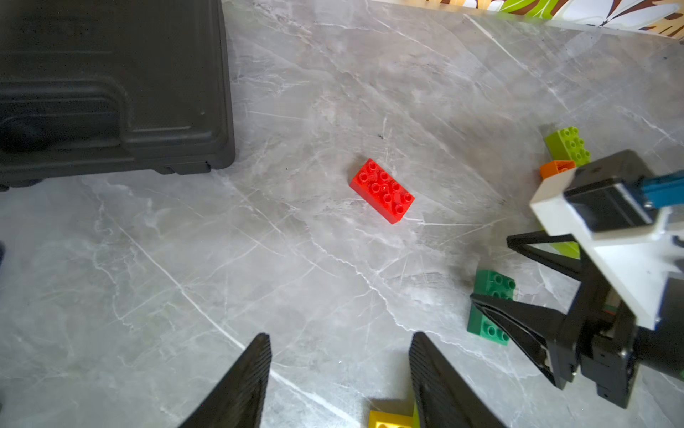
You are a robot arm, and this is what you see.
[request] does the gripper need to shift left to line up with the red two-by-four brick seen at (382,190)
[reply] no
[request] Work out how far the red two-by-four brick seen at (382,190) is from the camera's viewpoint.
[reply] 25.2 cm
